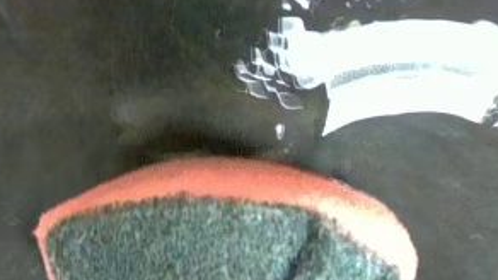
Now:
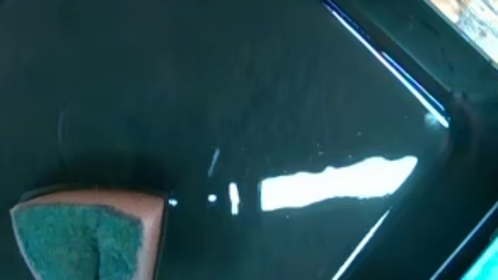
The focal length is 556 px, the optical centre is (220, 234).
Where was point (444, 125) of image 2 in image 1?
out of view
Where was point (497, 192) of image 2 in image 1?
out of view
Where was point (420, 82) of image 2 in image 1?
out of view
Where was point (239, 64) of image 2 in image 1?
out of view
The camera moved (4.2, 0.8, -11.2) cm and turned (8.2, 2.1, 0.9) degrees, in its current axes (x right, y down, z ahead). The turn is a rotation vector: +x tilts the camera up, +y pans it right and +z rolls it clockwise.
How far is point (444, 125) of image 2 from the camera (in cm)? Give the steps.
Match in image 1: out of view, so can't triangulate
Depth ≈ 21.9 cm
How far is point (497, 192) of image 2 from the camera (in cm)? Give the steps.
Match in image 1: out of view, so can't triangulate
Depth ≈ 19.4 cm
